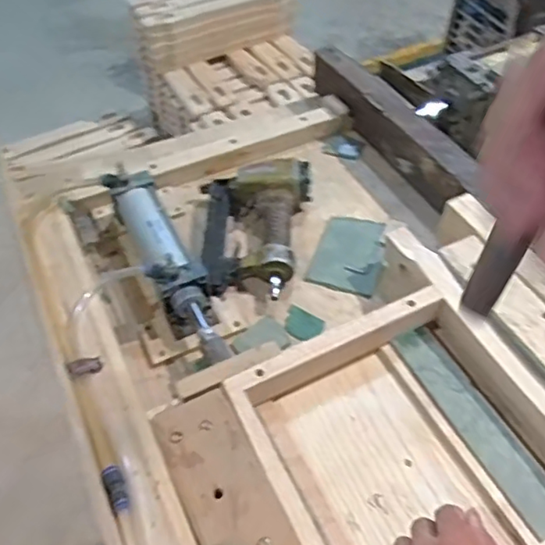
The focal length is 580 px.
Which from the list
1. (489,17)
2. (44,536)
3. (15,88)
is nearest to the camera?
(44,536)

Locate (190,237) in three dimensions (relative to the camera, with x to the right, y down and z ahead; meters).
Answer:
(-0.116, -0.050, 0.833)

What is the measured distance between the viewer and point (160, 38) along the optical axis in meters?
1.654

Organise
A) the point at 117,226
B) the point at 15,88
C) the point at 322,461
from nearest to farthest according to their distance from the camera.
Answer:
1. the point at 322,461
2. the point at 117,226
3. the point at 15,88

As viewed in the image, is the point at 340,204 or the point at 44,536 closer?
the point at 44,536

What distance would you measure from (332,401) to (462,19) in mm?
1874

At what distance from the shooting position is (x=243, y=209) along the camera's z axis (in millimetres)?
841

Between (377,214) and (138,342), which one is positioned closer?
(138,342)

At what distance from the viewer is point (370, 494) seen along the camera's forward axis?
577mm

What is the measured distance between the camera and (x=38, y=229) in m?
0.726

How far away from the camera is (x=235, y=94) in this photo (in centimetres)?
167.7

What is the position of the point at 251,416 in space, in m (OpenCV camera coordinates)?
(-0.021, 0.141, 0.574)

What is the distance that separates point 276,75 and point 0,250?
50.91 inches

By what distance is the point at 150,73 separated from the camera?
1798 millimetres

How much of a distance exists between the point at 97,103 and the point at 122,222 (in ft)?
5.938

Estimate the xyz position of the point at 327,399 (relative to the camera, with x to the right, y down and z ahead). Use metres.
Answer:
(0.062, 0.143, 0.657)

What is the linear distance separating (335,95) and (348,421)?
1.845 ft

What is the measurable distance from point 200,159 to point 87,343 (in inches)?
14.45

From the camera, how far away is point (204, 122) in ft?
5.162

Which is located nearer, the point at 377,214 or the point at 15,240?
the point at 15,240

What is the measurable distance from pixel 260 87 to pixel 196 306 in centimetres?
116.4

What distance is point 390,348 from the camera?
26.57 inches

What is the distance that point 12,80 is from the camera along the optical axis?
2.448 meters
